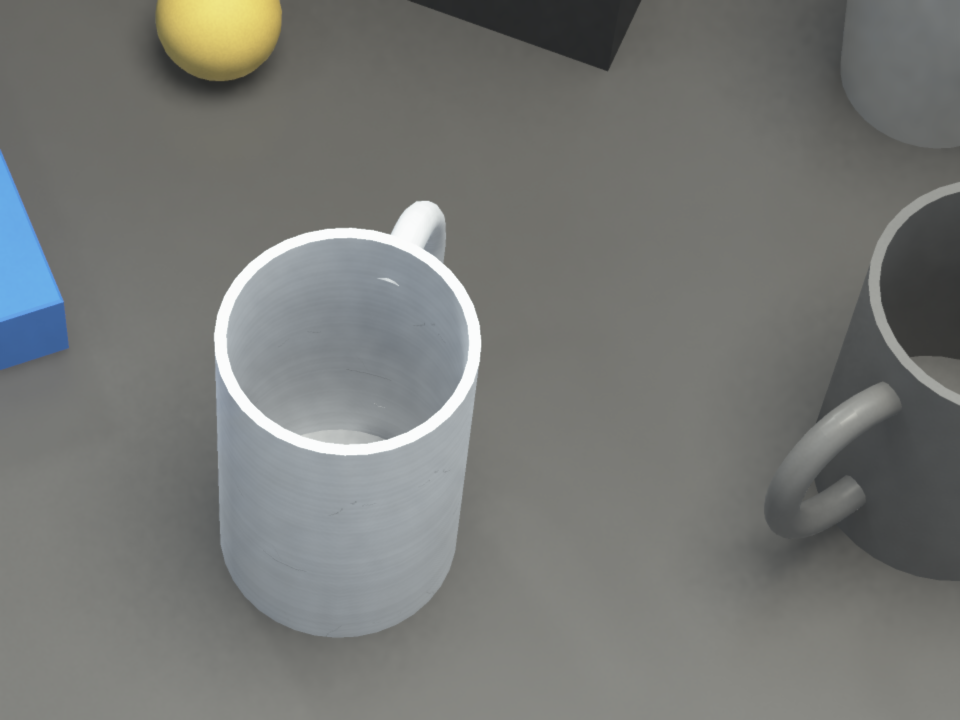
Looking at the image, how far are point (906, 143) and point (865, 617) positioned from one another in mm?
172

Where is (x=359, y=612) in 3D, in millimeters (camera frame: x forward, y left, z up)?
(783, 34, -71)

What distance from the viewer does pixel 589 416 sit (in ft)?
2.752

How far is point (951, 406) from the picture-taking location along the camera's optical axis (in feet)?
2.431

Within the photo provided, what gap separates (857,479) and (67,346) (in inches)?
9.36

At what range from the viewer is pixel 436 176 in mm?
880

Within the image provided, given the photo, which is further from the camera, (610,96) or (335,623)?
(610,96)

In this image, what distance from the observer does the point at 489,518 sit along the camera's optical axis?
81.9cm

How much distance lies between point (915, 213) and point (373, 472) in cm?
17.2

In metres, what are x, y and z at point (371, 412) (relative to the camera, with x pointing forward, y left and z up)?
(0.815, 0.032, -0.015)

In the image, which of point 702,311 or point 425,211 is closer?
point 425,211

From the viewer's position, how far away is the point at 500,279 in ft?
2.828

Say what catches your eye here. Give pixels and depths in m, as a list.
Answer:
- mug (891,407): 0.754 m

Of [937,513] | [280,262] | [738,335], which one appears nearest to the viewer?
[280,262]

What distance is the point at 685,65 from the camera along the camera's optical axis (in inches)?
35.82

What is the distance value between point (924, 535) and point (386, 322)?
0.166 meters

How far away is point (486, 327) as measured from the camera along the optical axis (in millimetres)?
853

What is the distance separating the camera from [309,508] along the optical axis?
0.731 meters
